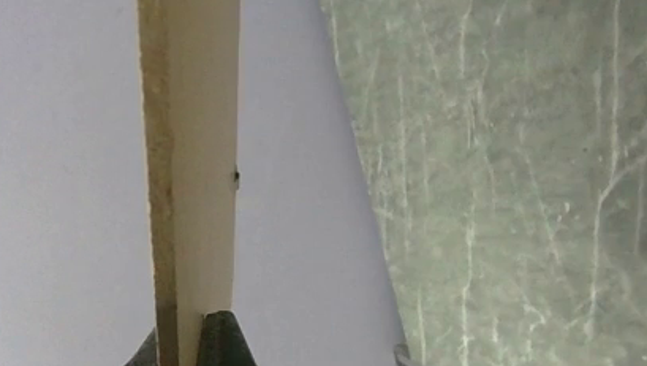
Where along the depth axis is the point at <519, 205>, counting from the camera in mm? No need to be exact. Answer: 513 mm
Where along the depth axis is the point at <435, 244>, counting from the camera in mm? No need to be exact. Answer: 653 mm
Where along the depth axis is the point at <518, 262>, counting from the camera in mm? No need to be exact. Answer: 537 mm
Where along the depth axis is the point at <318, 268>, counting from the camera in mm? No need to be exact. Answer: 764 mm
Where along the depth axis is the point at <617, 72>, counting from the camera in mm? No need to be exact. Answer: 397 mm
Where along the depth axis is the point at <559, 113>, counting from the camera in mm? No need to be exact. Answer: 448 mm
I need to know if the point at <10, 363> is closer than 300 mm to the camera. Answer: No
